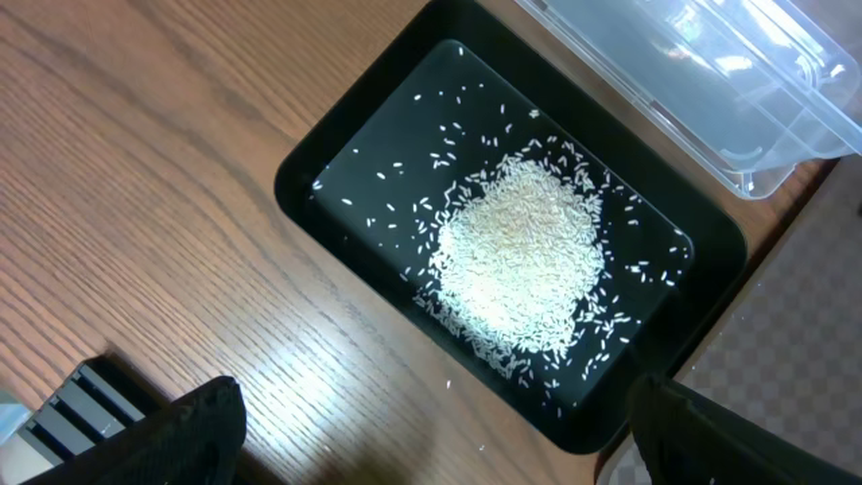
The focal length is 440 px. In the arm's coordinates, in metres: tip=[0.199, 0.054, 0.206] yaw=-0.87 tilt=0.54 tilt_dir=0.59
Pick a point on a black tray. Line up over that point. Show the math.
Black tray: pixel (379, 130)
Where the gripper would land: (412, 315)
Gap right in the picture: about -0.025 m
Gap up in the picture: about 0.132 m
Picture right, in the arm's axes = (cos(yaw), sin(yaw)) = (cos(-0.87), sin(-0.87)) = (0.645, -0.764)
Picture up, in the arm's axes = (-sin(yaw), cos(yaw)) = (0.764, 0.645)
Move = gap right * picture right + gap up * picture up = -0.025 * (0.645, -0.764) + 0.132 * (0.764, 0.645) = (0.085, 0.104) m
New position = tip + move = (0.199, 0.054) + (0.085, 0.104) = (0.284, 0.158) m
Length of the move = sqrt(0.085^2 + 0.104^2) = 0.134 m
Lined up before the move (within 0.02 m)? 0.134 >= 0.02, so no
